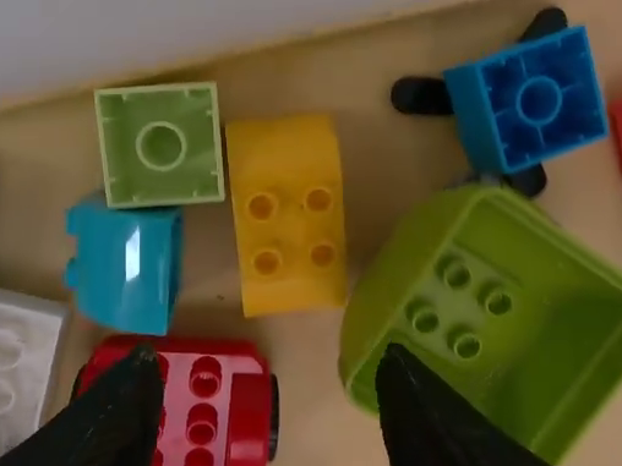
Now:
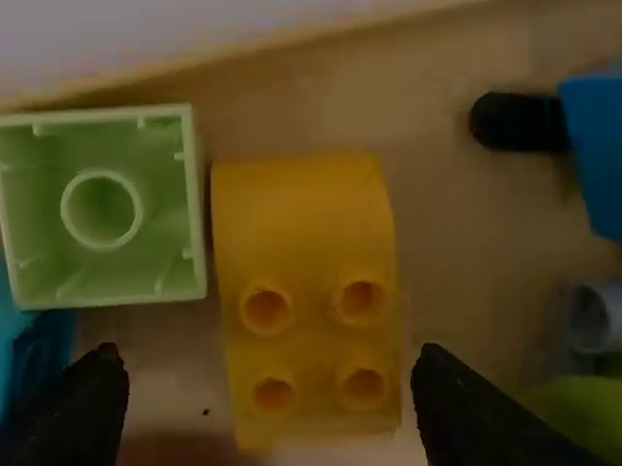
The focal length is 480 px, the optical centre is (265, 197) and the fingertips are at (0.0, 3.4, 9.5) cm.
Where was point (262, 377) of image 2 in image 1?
[259, 252]
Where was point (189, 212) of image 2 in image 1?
[215, 147]
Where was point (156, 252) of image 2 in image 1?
[194, 173]
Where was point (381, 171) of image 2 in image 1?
[333, 126]
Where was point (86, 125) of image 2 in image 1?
[153, 94]
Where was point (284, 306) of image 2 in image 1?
[272, 205]
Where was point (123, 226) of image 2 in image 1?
[173, 156]
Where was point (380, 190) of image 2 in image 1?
[331, 136]
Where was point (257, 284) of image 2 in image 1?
[256, 192]
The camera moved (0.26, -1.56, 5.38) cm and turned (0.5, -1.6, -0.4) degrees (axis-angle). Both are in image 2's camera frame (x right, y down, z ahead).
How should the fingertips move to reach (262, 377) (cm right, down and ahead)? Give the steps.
In image 1: (259, 252)
Lens distortion: small
Without the rotation = (259, 252) rotated by (-0.5, 1.6, 0.4) degrees = (272, 256)
Shift in y = 256 - 377 = -121 px
Pixels from centre = 256 - 197 = 59 px
Depth = (focal length * move down - pixels from centre * move ahead) / shift = (480 * (-1.56) - 59 * 5.38) / (-121) = (-748.8 - 317.42) / (-121) = -1066.22 / (-121) = 8.8 cm
Right of the camera = (x - centre x) * depth / focal length = (262 - 265) * 8.8 / 480 = -0.1 cm
Down from the camera = (y - centre y) * depth / focal length = (377 - 197) * 8.8 / 480 = 3.3 cm
Offset = (right, down, depth) - fingertips = (-0.1, 3.3, 8.8) - (0.0, 3.4, 9.5) = (-0.1, -0.1, -0.7) cm
Between the fingers? yes
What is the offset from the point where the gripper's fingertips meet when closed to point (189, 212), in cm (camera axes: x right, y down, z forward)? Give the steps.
In image 1: (215, 147)
Lens distortion: small
Without the rotation = (215, 147) rotated by (-0.5, 1.6, 0.4) degrees = (229, 151)
Shift in y = 151 - 212 = -61 px
Pixels from centre = 151 - 197 = -46 px
Depth = (focal length * move down - pixels from centre * move ahead) / shift = (480 * (-1.56) - (-46) * 5.38) / (-61) = (-748.8 - (-247.48)) / (-61) = -501.32 / (-61) = 8.2 cm
Right of the camera = (x - centre x) * depth / focal length = (189 - 265) * 8.2 / 480 = -1.3 cm
Down from the camera = (y - centre y) * depth / focal length = (212 - 197) * 8.2 / 480 = 0.3 cm
Offset = (right, down, depth) - fingertips = (-1.3, 0.3, 8.2) - (0.0, 3.4, 9.5) = (-1.3, -3.1, -1.3) cm
Between the fingers? no
